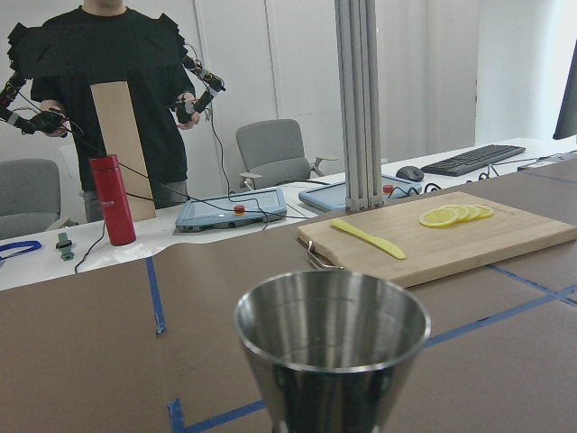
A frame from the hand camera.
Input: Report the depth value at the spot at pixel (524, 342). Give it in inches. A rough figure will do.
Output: 15 inches
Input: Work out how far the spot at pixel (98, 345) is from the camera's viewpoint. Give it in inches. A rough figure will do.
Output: 18 inches
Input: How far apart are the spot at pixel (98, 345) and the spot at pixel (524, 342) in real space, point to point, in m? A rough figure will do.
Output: 0.43 meters
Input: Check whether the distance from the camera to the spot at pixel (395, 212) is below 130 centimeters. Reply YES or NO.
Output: YES
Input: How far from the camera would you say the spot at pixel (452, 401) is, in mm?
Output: 327 millimeters
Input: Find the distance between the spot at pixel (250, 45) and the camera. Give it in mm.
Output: 2500 millimeters
